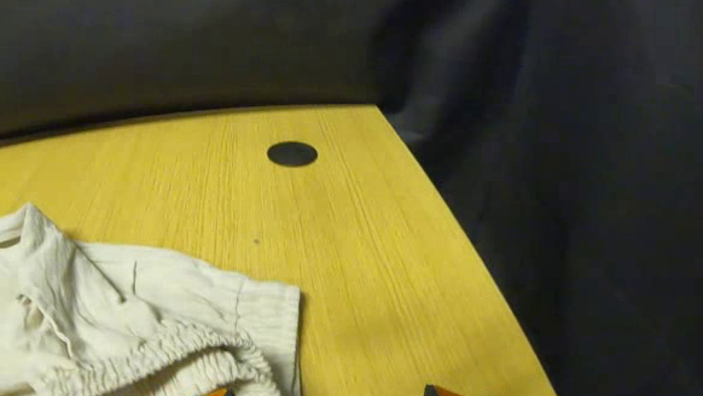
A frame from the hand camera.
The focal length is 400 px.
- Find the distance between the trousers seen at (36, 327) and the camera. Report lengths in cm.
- Around 16 cm.
